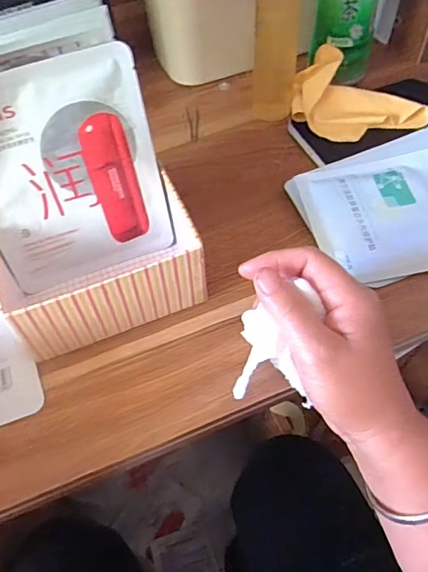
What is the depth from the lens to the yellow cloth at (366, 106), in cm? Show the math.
Opposite edges: (316, 53), (427, 125)
True span parallel to the image plane ≈ 13.3 cm
Span in the image = sqrt((427 - 316)^2 + (125 - 53)^2) = 132 px
Focal length ≈ 470 px
Distance from the camera = focal length * true span / span in the image = 470 * 13.3 / 132 = 47.4 cm
